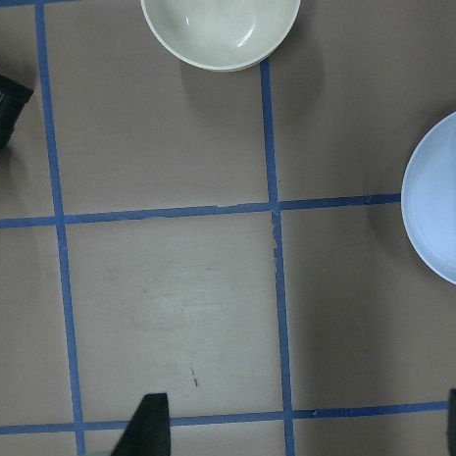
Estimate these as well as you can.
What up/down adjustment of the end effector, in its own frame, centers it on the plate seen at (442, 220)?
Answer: 3.7 centimetres up
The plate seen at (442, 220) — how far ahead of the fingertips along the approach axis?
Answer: 34.6 centimetres
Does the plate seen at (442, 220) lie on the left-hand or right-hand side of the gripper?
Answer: right
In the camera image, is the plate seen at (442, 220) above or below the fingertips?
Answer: above
